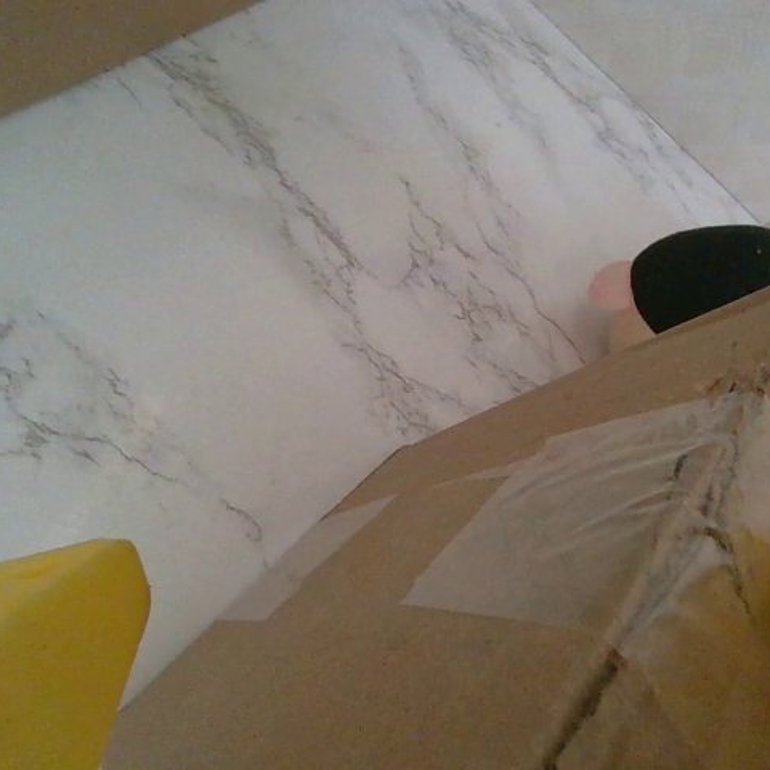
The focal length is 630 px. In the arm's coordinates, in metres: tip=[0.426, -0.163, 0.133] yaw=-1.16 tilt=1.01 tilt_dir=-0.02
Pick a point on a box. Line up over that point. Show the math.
Box: at (544, 589)
Spot straight below the gripper: (347, 587)
Offset right in the picture ≈ 0.008 m
Offset up in the picture ≈ -0.001 m
Picture right, in the arm's axes = (cos(yaw), sin(yaw)) = (cos(-1.16), sin(-1.16)) = (0.399, -0.917)
Picture up, in the arm's axes = (-sin(yaw), cos(yaw)) = (0.917, 0.399)
Move = offset right × picture right + offset up × picture up = 0.008 × (0.399, -0.917) + (-0.001) × (0.917, 0.399) = (0.002, -0.008) m
New position = tip + move = (0.426, -0.163) + (0.002, -0.008) = (0.428, -0.171) m
Length of the move = √(0.002² + (-0.008)²) = 0.008 m
Lined up already (within 0.02 m)? 0.008 < 0.02, so yes
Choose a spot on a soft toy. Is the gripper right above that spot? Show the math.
Soft toy: at (705, 268)
Spot straight below the gripper: (347, 587)
Offset right in the picture ≈ 0.158 m
Offset up in the picture ≈ 0.134 m
Picture right, in the arm's axes = (cos(yaw), sin(yaw)) = (cos(-1.16), sin(-1.16)) = (0.399, -0.917)
Picture up, in the arm's axes = (-sin(yaw), cos(yaw)) = (0.917, 0.399)
Move = offset right × picture right + offset up × picture up = 0.158 × (0.399, -0.917) + 0.134 × (0.917, 0.399) = (0.186, -0.091) m
New position = tip + move = (0.426, -0.163) + (0.186, -0.091) = (0.612, -0.254) m
Length of the move = √(0.186² + (-0.091)²) = 0.207 m
Lined up (within 0.02 m)? 0.207 ≥ 0.02, so no
